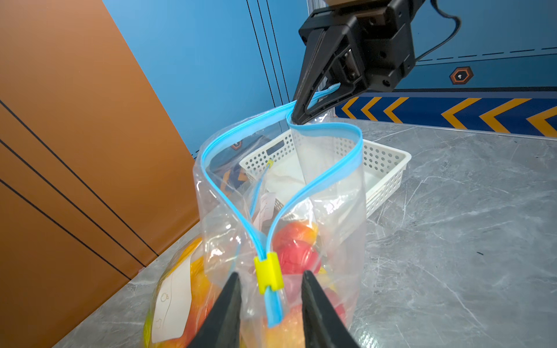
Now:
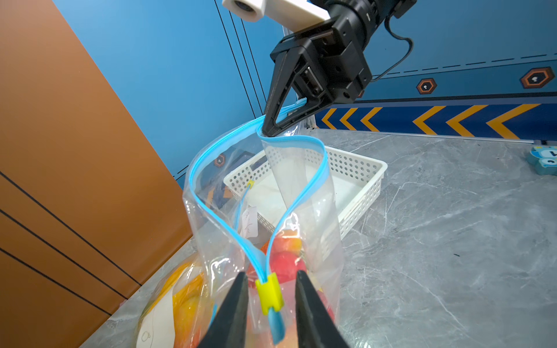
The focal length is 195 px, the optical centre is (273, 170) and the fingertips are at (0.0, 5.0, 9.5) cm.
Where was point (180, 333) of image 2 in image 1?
[196, 298]
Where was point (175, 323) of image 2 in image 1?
[192, 289]
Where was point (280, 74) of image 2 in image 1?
[316, 56]
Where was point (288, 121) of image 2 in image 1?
[319, 108]
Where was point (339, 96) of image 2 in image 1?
[376, 83]
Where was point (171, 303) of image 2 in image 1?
[188, 270]
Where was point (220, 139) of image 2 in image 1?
[241, 124]
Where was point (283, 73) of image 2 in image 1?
[320, 55]
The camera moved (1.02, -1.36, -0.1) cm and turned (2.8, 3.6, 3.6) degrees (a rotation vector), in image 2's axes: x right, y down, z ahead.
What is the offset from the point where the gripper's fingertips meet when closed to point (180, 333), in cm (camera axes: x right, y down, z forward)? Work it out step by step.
In image 1: (196, 298)
Lens distortion: small, but non-square pixels can throw off triangulation
Depth ~ 25.1 cm
Right of the camera ~ -11.8 cm
Down from the camera ~ 19.6 cm
Offset = (right, down, depth) - fingertips = (-11.8, 19.6, 25.1) - (0.0, 5.0, 9.5) = (-11.8, 14.6, 15.6) cm
Between the fingers? no
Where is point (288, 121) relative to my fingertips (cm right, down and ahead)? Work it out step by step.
In image 1: (319, 108)
Lens distortion: small, but non-square pixels can throw off triangulation
Depth ~ 21.2 cm
Right of the camera ~ 1.7 cm
Down from the camera ~ -5.1 cm
Offset = (right, down, depth) - fingertips = (1.7, -5.1, 21.2) - (0.0, 5.0, 9.5) = (1.7, -10.1, 11.7) cm
Between the fingers? no
